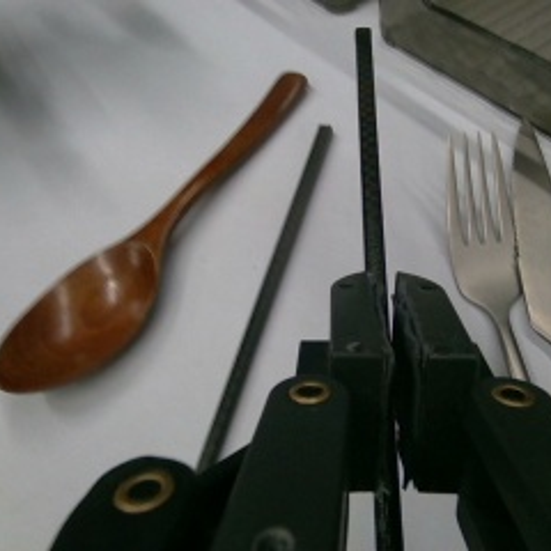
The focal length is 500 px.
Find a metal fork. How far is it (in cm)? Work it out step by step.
Position in the image: (480, 228)
Edges: (453, 262), (514, 256)
Size in pixels = sqrt((514 - 453)**2 + (262 - 256)**2) = 61 px
Real size ~ 2.2 cm
Depth = focal length * real size / size in pixels = 500 * 2.2 / 61 = 18.0 cm
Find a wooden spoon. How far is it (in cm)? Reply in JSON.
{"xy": [81, 324], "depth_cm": 17.8}
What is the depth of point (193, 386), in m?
0.166
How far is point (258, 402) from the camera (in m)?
0.160
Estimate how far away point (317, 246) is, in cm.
19.2
